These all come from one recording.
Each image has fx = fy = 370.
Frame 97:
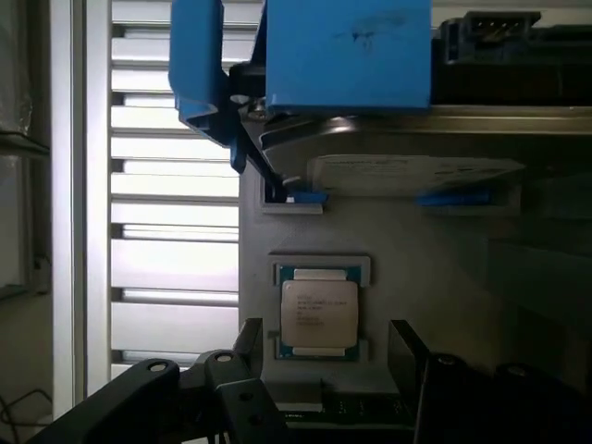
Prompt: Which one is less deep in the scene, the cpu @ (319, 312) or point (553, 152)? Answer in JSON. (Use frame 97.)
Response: {"value": "point (553, 152)"}

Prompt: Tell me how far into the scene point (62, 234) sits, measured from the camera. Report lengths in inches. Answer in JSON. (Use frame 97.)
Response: {"value_in": 8.7}

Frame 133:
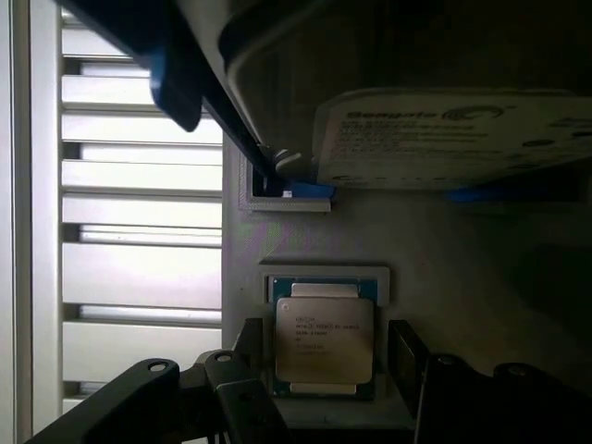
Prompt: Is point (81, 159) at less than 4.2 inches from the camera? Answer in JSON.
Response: {"value": false}

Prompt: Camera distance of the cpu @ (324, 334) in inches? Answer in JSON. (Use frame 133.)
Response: {"value_in": 6.1}

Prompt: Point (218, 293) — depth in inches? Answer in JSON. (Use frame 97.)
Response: {"value_in": 8.7}

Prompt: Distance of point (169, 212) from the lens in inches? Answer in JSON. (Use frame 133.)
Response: {"value_in": 6.9}

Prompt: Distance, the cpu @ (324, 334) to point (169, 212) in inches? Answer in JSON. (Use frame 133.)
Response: {"value_in": 3.6}

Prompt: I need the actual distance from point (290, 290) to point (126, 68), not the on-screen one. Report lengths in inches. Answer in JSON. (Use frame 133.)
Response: {"value_in": 5.2}

